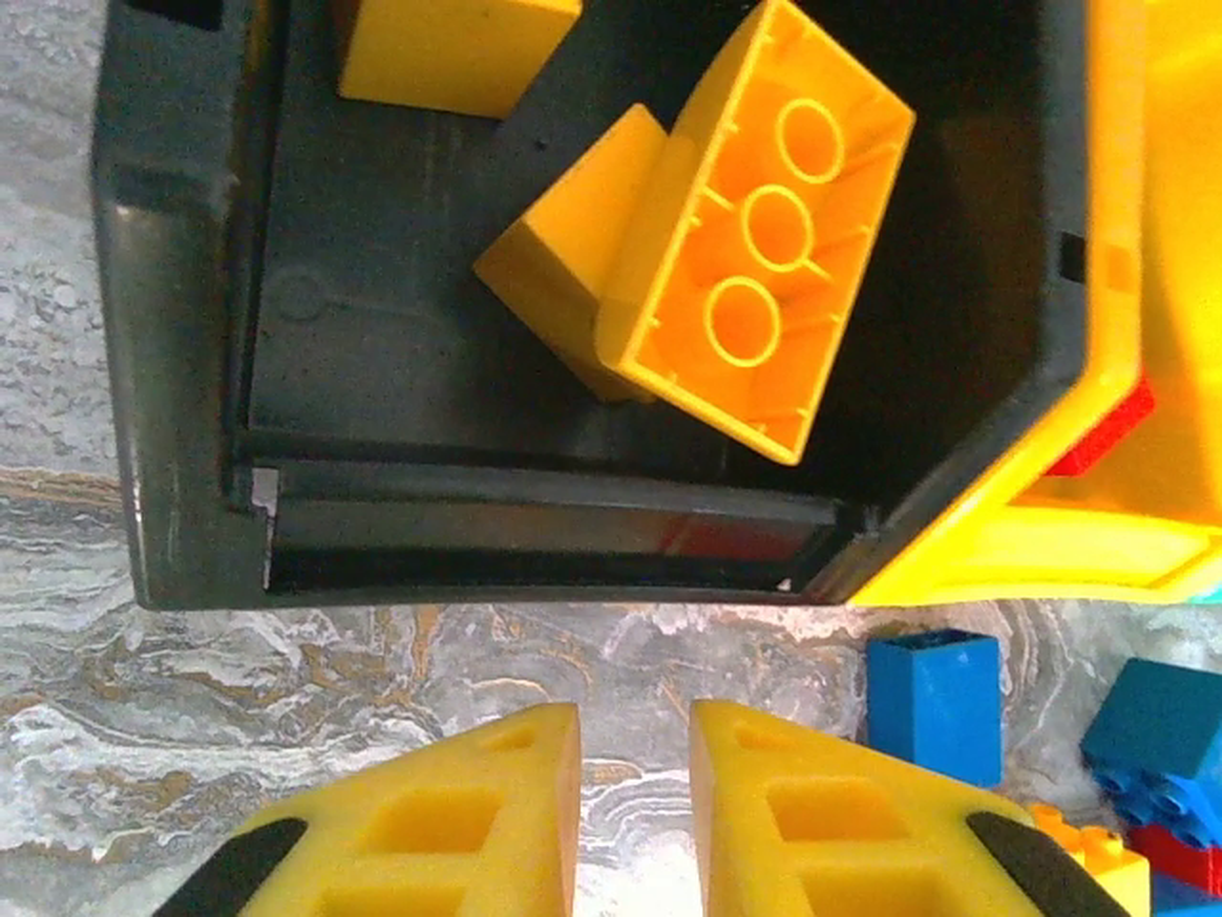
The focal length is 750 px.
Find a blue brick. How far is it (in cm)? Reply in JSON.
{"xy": [930, 682], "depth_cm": 18.2}
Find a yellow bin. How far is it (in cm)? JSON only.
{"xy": [1131, 530], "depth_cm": 16.9}
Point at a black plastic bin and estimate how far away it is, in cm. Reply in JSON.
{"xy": [346, 425], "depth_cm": 13.5}
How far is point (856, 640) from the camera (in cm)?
19.1
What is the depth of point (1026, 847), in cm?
5.7
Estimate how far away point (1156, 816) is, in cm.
22.4
